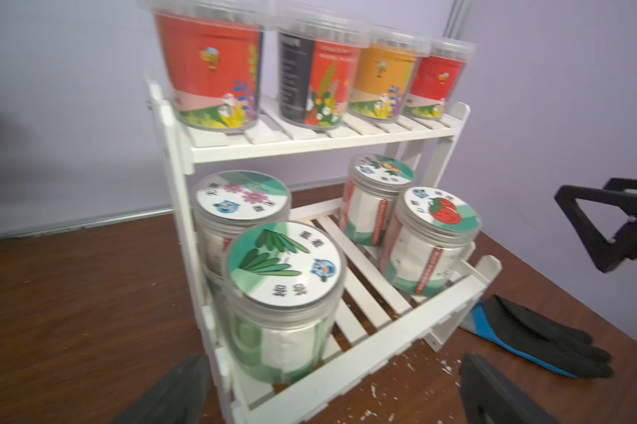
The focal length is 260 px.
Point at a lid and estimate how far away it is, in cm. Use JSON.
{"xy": [305, 20], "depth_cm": 15.3}
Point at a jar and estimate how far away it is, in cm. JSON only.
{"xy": [435, 222], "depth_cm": 23.3}
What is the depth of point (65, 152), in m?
0.436
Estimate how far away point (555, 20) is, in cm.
51.8
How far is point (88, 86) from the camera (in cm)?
40.6
